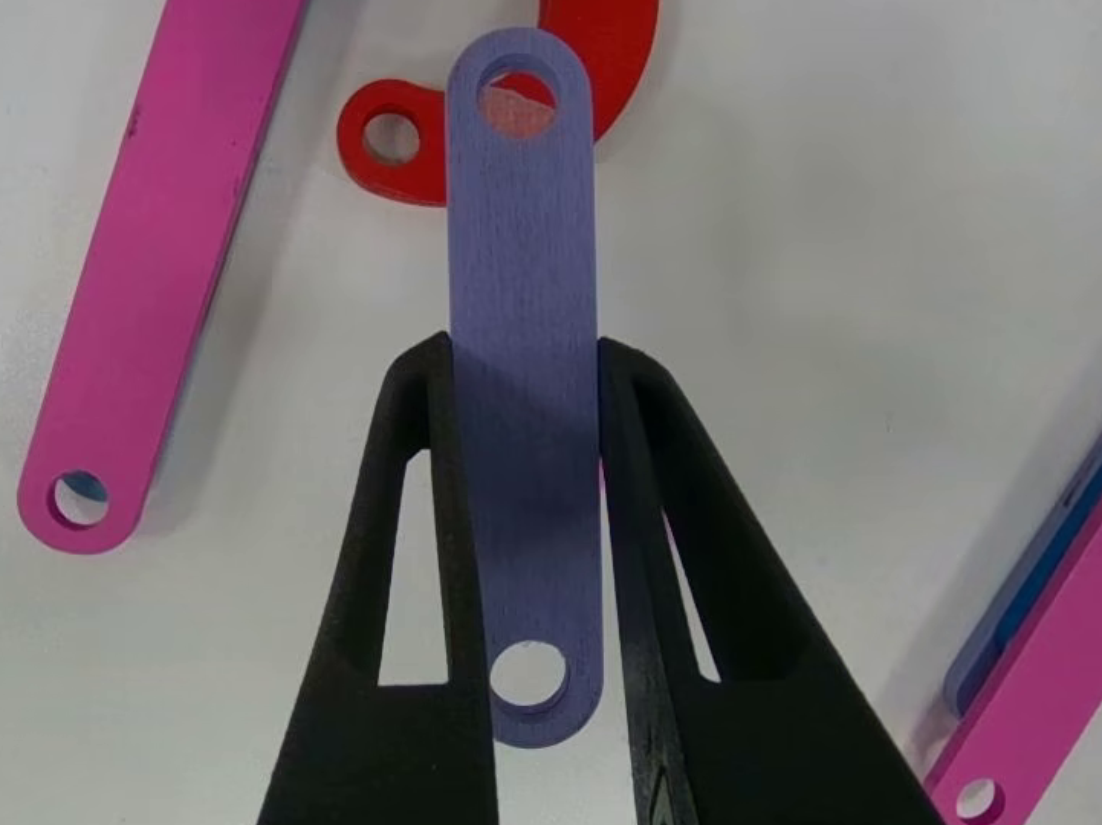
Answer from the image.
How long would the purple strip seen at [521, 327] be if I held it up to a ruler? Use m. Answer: 0.089
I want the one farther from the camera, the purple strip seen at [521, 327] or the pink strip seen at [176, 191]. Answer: pink strip
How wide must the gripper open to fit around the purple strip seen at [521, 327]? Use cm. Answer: 1.8
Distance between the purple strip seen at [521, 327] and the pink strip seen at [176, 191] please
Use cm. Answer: 6.7
